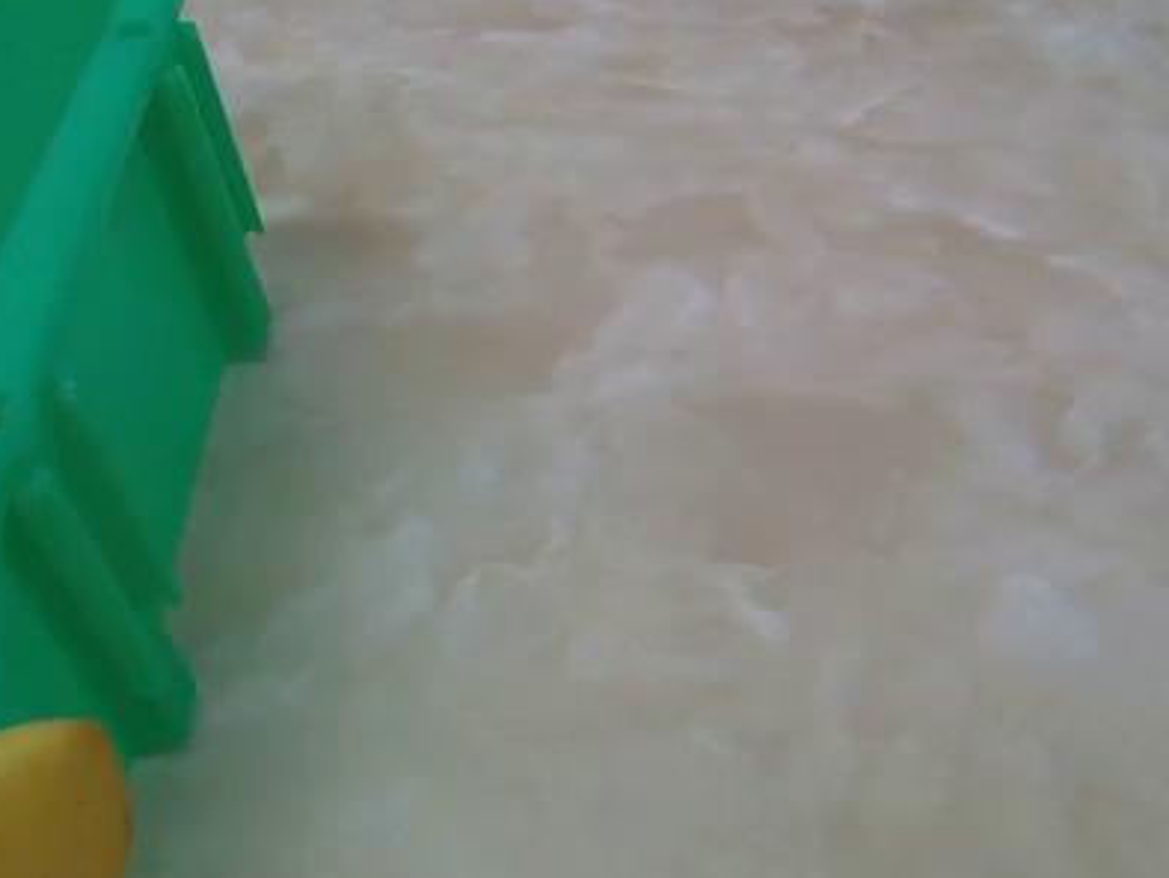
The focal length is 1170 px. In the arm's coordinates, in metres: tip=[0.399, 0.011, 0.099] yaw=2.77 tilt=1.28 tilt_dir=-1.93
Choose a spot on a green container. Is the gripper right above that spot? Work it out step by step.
Green container: at (4, 298)
Going straight down, the gripper lands: below the image
Error right in the image: about -0.092 m
Error up in the image: about 0.070 m
Image right, in the arm's axes = (cos(yaw), sin(yaw)) = (cos(2.77), sin(2.77)) = (-0.932, 0.363)
Image up, in the arm's axes = (-sin(yaw), cos(yaw)) = (-0.363, -0.932)
Move = error right * image right + error up * image up = -0.092 * (-0.932, 0.363) + 0.070 * (-0.363, -0.932) = (0.060, -0.099) m
Target = tip + move = (0.399, 0.011) + (0.060, -0.099) = (0.459, -0.088) m
Length of the move = sqrt(0.060^2 + (-0.099)^2) = 0.116 m
Lined up (within 0.02 m)? 0.116 >= 0.02, so no
